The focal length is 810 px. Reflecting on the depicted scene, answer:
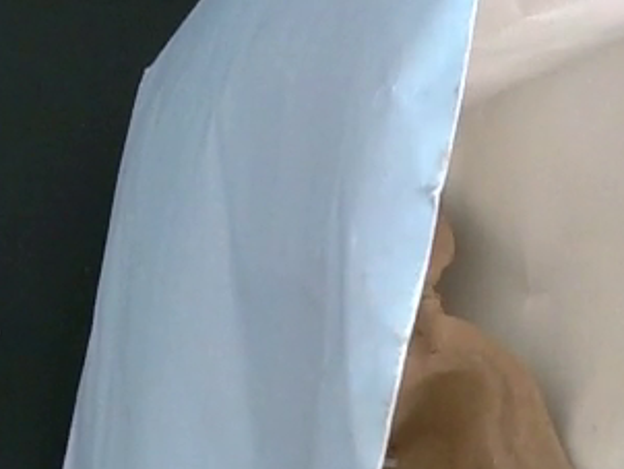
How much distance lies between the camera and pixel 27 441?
341 mm

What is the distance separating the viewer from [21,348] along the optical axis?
1.143 feet

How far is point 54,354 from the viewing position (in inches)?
13.79

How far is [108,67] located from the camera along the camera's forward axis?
1.253ft

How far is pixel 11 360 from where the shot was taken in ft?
1.14

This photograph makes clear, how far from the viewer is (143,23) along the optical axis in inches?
15.33

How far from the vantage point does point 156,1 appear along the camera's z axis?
1.289ft

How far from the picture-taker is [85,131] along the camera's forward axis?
14.71 inches
